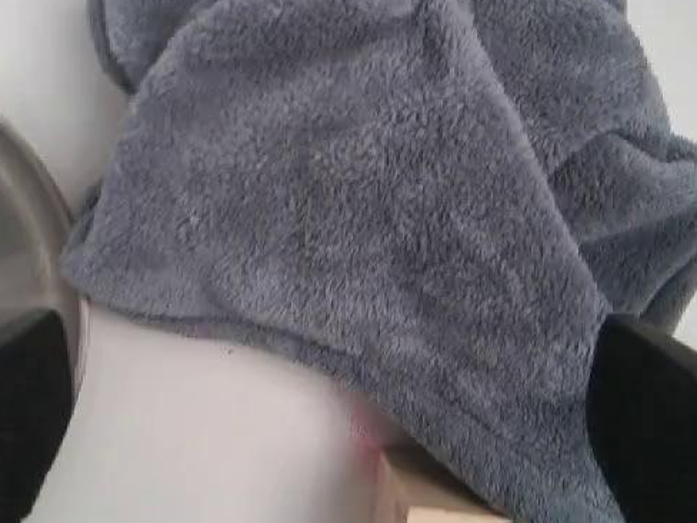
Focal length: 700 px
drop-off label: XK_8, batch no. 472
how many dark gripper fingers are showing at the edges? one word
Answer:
Two
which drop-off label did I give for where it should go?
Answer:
The drop-off label is XK_8.
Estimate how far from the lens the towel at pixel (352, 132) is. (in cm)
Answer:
Around 23.3cm.
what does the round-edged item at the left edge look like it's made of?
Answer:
Shiny metal, by the look of it
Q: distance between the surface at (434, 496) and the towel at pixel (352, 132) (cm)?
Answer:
Around 13.5cm.
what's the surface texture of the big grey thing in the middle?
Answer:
It has a fuzzy, plush texture with a short pile.
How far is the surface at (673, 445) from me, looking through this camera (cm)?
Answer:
Around 10.0cm.
